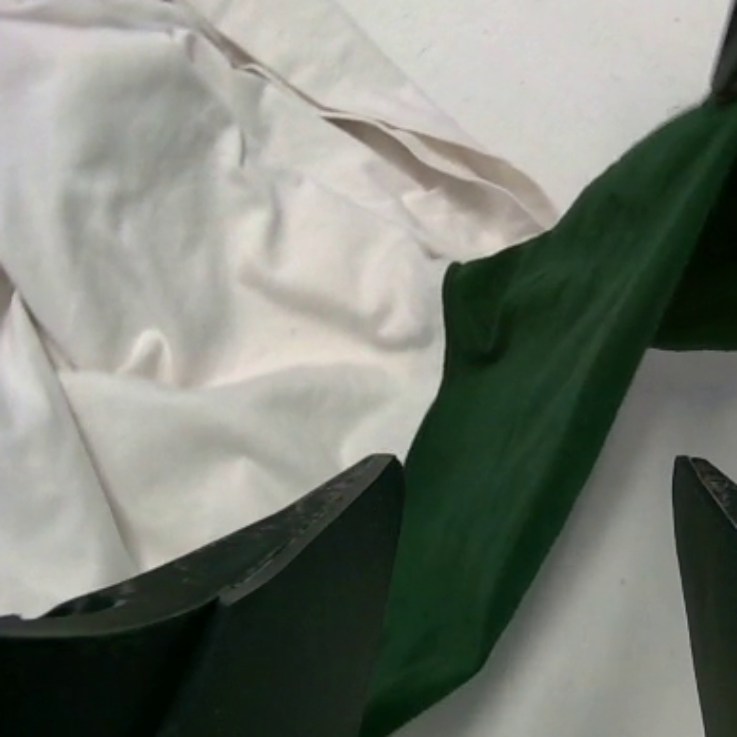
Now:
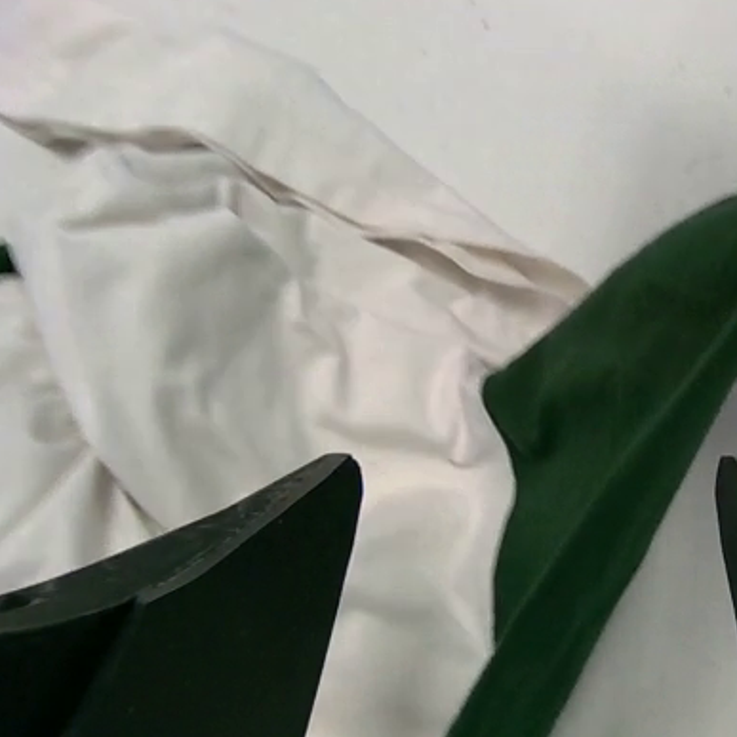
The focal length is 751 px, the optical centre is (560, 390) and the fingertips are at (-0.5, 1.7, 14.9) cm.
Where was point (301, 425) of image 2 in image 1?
[224, 276]
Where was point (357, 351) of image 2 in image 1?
[293, 213]
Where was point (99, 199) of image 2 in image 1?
[35, 2]
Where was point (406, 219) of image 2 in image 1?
[366, 105]
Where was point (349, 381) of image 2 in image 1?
[280, 240]
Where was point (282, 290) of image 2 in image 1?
[220, 135]
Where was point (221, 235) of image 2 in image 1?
[156, 56]
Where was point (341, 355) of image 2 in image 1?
[275, 213]
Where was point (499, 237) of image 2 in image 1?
[458, 134]
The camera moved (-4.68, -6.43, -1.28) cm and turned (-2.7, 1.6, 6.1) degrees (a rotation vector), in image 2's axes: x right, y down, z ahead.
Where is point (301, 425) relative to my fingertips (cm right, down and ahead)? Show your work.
In image 1: (224, 276)
Lens distortion: small
Corrected for the turn = (224, 276) rotated by (2.7, -1.6, -6.1) degrees = (184, 276)
Parallax in y = 276 - 425 = -149 px
Pixels from centre = 276 - 390 = -114 px
Depth = (focal length × move down - pixels from centre × move ahead) / parallax = (751 × (-6.43) - (-114) × (-1.28)) / (-149) = (-4828.93 - 145.92) / (-149) = -4974.85 / (-149) = 33.4 cm
Right of the camera = (x - centre x) × depth / focal length = (301 - 560) × 33.4 / 751 = -11.5 cm
Down from the camera = (y - centre y) × depth / focal length = (425 - 390) × 33.4 / 751 = 1.6 cm
Offset = (right, down, depth) - fingertips = (-11.5, 1.6, 33.4) - (-0.5, 1.7, 14.9) = (-11.0, -0.1, 18.5) cm
Between the fingers? no
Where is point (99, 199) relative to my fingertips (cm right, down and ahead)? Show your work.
In image 1: (35, 2)
Lens distortion: small
Corrected for the turn = (35, 2) rotated by (2.7, -1.6, -6.1) degrees = (-53, 10)
Parallax in y = 10 - 199 = -189 px
Pixels from centre = 10 - 390 = -380 px
Depth = (focal length × move down - pixels from centre × move ahead) / parallax = (751 × (-6.43) - (-380) × (-1.28)) / (-189) = (-4828.93 - 486.4) / (-189) = -5315.33 / (-189) = 28.1 cm
Right of the camera ≈ -17.5 cm
Down from the camera ≈ -7.3 cm
Offset = (right, down, depth) - fingertips = (-17.5, -7.3, 28.1) - (-0.5, 1.7, 14.9) = (-17.0, -9.0, 13.2) cm
Between the fingers? no
